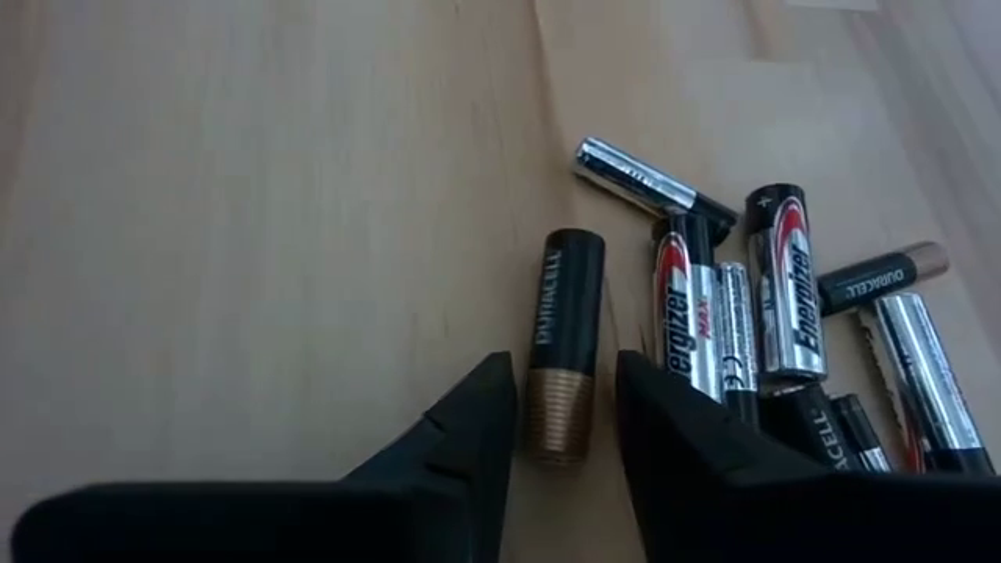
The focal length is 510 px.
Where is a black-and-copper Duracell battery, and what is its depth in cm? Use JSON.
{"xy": [568, 310], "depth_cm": 10.5}
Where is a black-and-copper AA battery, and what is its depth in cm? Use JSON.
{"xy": [867, 280], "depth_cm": 12.5}
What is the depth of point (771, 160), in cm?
14.6
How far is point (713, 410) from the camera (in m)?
0.076
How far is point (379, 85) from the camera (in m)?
0.130
